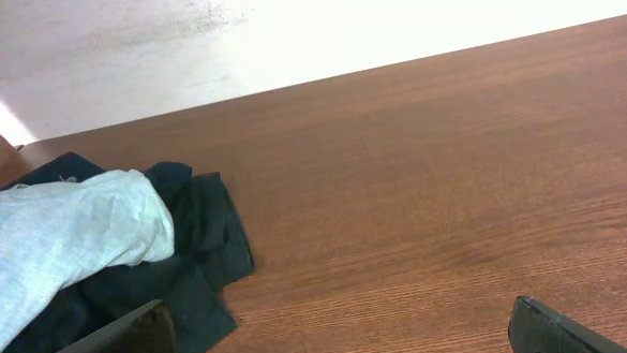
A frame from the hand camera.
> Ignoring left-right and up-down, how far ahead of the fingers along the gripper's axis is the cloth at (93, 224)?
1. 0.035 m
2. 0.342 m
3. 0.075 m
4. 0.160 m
4.
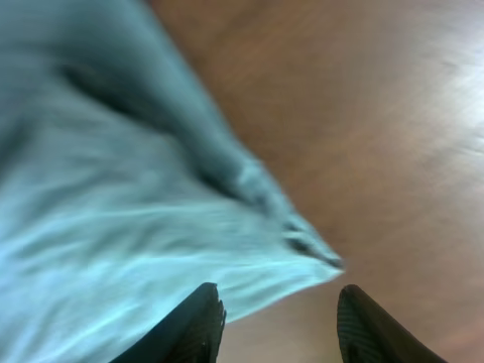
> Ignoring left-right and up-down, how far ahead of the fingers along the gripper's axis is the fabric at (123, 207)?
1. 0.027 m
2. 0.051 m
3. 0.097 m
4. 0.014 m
2.
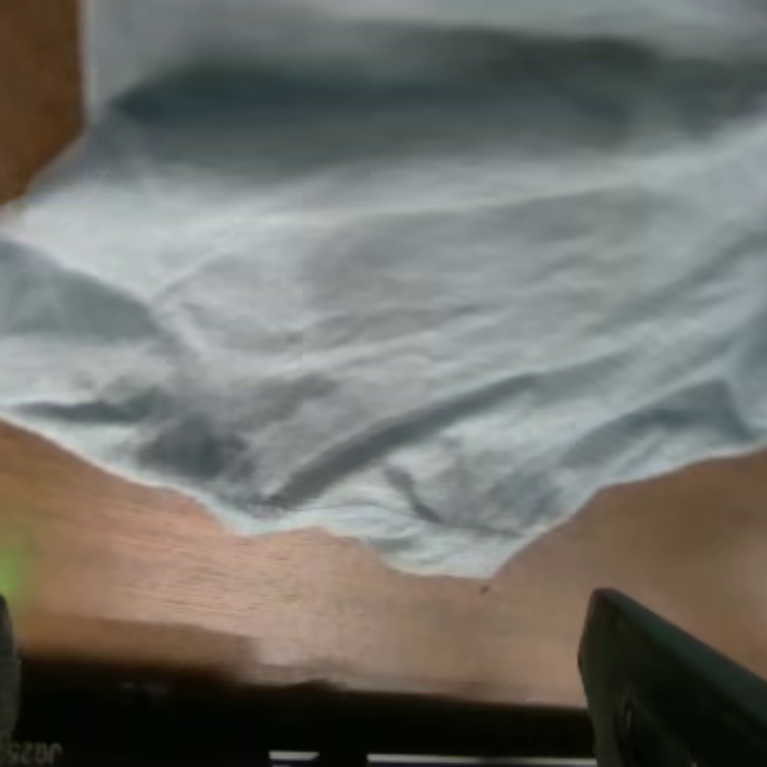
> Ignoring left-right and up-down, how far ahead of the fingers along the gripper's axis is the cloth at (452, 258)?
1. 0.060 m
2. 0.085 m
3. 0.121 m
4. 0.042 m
1.
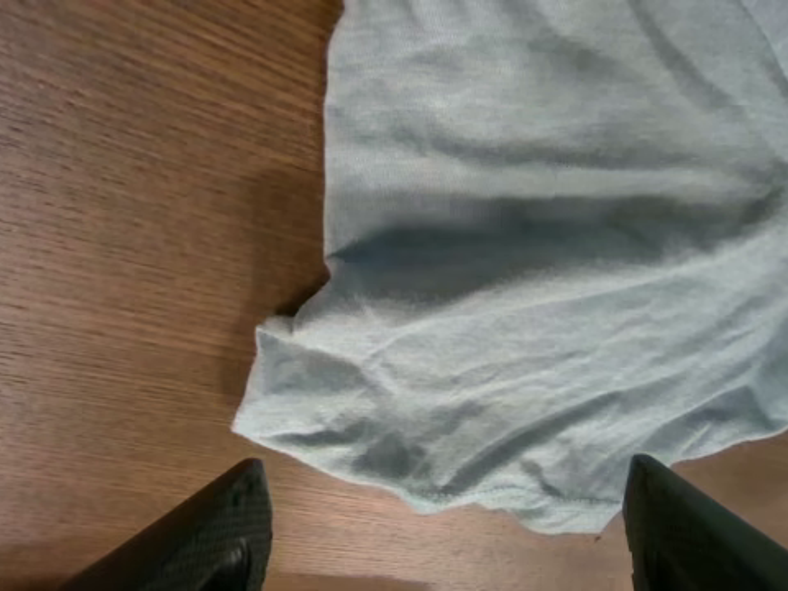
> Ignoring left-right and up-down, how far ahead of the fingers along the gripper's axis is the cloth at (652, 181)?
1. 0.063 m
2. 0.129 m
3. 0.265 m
1.
